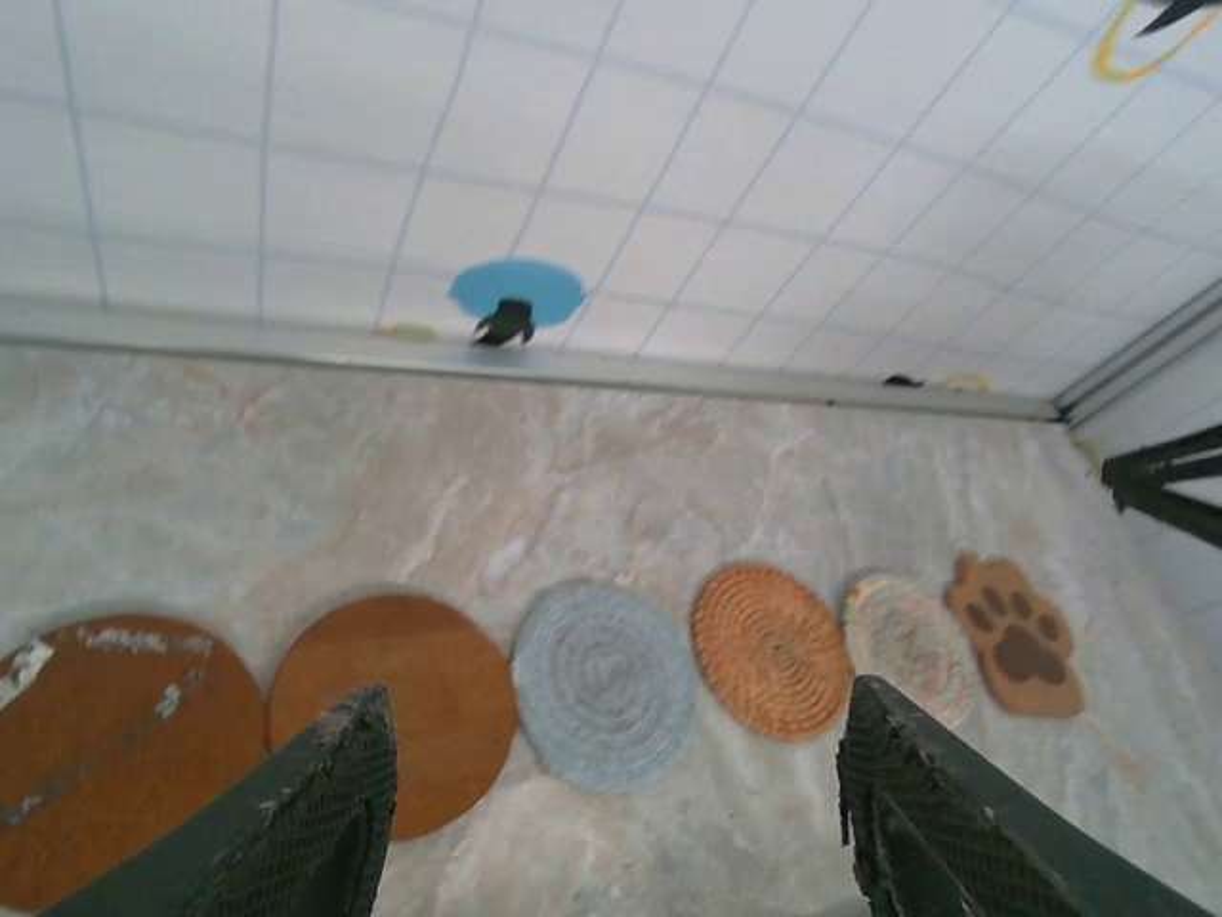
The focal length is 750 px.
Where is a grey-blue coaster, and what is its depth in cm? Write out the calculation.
Position in the image: (610, 679)
Endpoints: (586, 579), (626, 791)
Apparent size = sqrt((626 - 586)**2 + (791 - 579)**2) = 216 px
True size ~ 11.1 cm
Distance from the camera = focal length * true size / apparent size = 750 * 11.1 / 216 = 38.5 cm
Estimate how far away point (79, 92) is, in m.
0.322
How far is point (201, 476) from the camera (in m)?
0.369
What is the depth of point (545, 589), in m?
0.411
